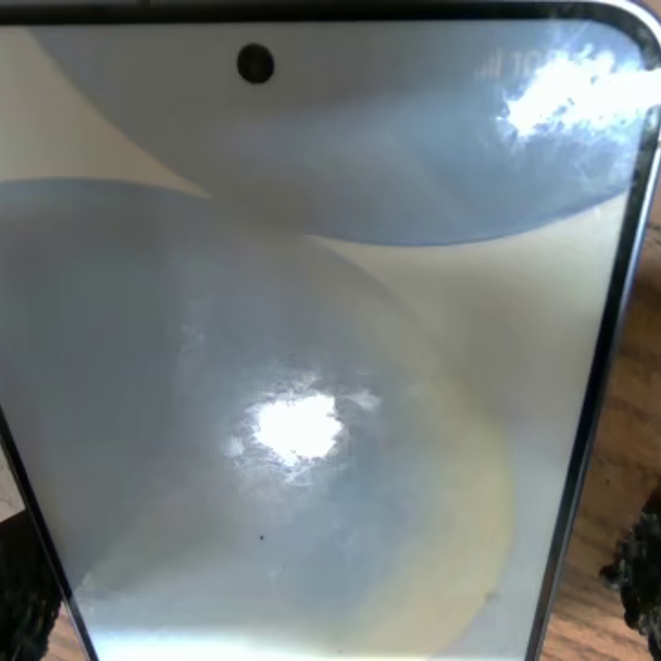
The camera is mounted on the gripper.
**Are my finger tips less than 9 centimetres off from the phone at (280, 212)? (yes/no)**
yes

